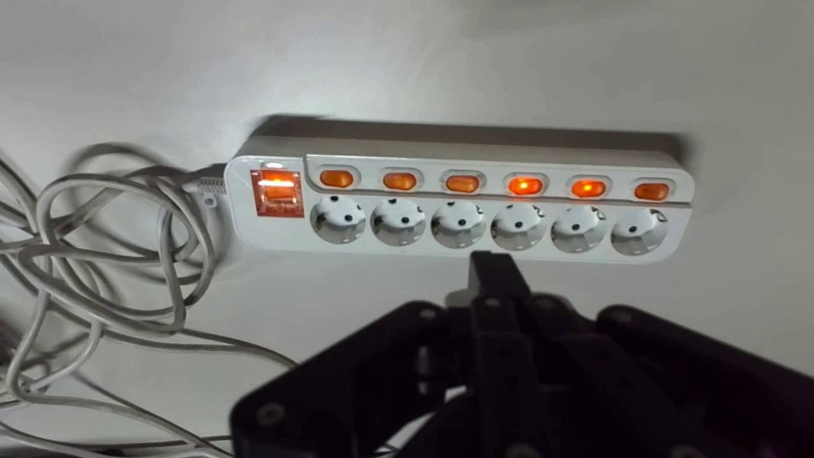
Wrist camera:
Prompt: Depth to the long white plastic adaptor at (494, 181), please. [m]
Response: Around 0.311 m.

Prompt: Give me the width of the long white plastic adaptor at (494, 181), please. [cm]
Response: Somewhere near 8.0 cm.

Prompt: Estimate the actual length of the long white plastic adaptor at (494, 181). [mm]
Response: around 312 mm

